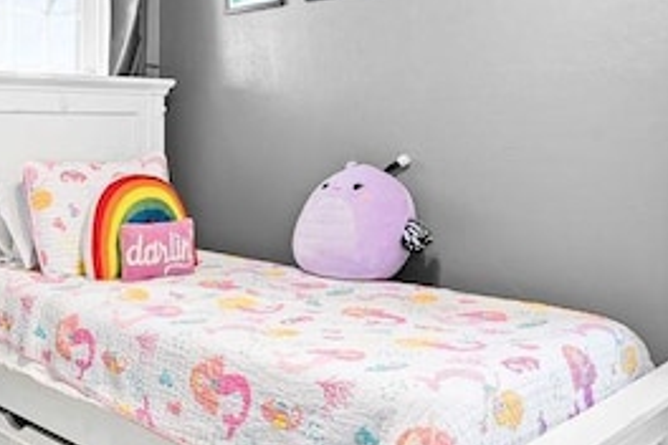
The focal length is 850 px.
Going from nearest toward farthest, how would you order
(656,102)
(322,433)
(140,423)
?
(322,433) → (140,423) → (656,102)

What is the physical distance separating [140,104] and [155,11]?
51 centimetres

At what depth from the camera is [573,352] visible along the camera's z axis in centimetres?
212

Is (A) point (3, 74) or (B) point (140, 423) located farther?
(A) point (3, 74)

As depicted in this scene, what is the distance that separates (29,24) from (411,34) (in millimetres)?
1553

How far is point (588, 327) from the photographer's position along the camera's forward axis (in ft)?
7.64

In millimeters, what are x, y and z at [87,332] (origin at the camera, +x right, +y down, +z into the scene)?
(-682, 306, 2291)

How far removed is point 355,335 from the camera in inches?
84.4

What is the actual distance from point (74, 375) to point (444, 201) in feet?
4.40

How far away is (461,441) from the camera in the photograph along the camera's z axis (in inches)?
66.0

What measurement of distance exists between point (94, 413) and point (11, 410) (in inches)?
19.0

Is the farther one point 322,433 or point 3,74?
point 3,74

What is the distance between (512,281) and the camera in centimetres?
282

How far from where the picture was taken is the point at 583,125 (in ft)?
8.69

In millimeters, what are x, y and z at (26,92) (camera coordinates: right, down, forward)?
(-1176, -496, 3064)

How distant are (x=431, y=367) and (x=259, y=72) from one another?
1.87m

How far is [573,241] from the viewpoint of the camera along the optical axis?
2.69 meters

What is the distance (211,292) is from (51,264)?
57 cm

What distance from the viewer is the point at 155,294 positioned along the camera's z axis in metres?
2.51

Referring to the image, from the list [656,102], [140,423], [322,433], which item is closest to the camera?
[322,433]

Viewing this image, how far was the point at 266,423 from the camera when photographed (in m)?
1.88

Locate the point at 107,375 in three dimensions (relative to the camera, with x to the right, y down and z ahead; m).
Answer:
(-0.60, 0.41, 2.22)
